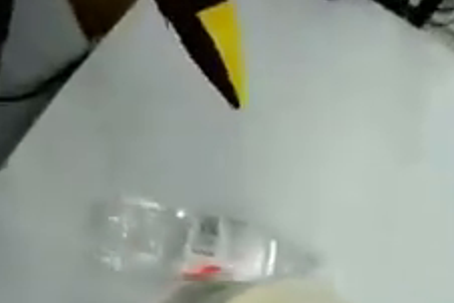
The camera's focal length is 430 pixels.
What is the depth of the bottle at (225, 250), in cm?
34.5
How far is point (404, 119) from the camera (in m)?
0.41
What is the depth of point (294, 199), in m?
0.35
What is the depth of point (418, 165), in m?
0.39
